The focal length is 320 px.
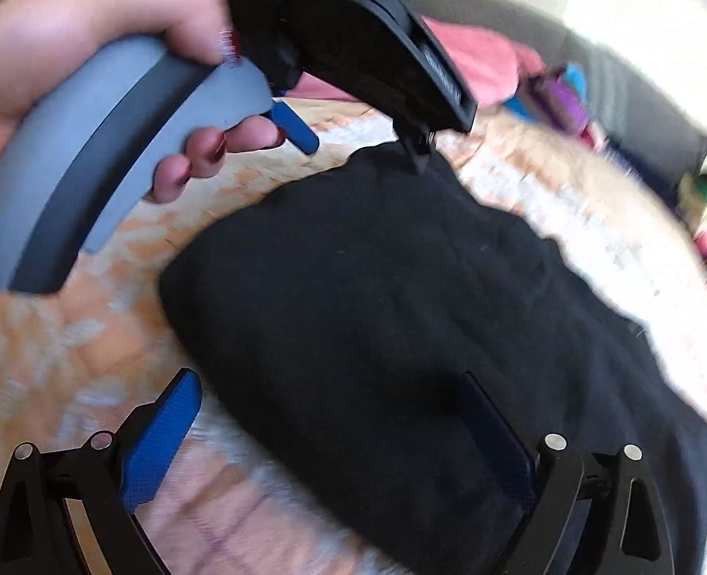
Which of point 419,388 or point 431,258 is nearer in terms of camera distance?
point 419,388

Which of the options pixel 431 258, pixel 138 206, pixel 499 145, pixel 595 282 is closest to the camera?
pixel 431 258

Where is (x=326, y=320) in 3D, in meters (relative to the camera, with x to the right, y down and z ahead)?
(-0.009, 0.012, 0.115)

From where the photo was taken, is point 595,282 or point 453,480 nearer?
point 453,480

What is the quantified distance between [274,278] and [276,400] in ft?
0.151

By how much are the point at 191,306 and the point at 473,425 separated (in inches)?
4.31

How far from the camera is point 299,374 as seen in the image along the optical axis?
0.333ft

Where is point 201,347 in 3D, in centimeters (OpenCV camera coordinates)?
(-5.7, 2.3, 10.9)

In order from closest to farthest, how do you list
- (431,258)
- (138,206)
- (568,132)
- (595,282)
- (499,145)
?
(431,258) < (138,206) < (595,282) < (499,145) < (568,132)

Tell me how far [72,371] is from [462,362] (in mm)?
157

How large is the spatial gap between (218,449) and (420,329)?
0.086 m

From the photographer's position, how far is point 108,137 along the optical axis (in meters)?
0.057

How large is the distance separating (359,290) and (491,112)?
798mm

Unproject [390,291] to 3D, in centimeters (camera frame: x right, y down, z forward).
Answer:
(1.5, 0.2, 12.8)

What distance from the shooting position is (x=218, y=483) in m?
0.087

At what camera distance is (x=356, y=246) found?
140 mm

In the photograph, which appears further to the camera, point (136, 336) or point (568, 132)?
point (568, 132)

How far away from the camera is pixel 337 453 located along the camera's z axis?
92 millimetres

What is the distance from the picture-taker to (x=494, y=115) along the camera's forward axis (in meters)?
0.658

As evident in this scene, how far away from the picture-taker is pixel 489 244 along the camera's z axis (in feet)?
0.550

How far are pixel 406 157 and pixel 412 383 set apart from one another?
14.7cm

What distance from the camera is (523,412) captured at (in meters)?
0.105

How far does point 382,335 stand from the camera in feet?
0.376
